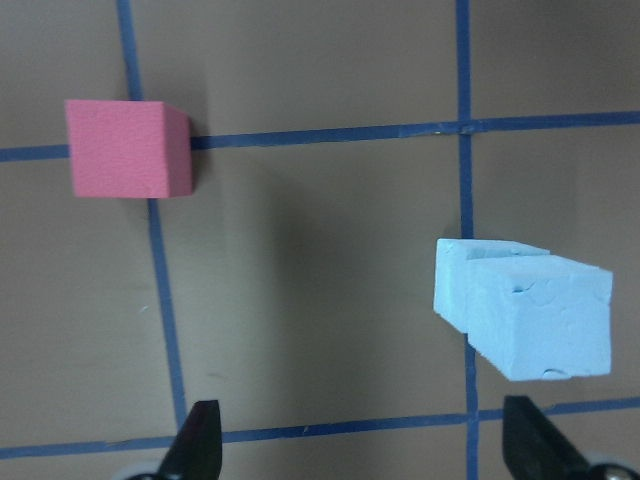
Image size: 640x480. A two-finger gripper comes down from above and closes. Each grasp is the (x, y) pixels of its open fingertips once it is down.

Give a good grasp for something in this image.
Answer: [[133, 216], [139, 86]]

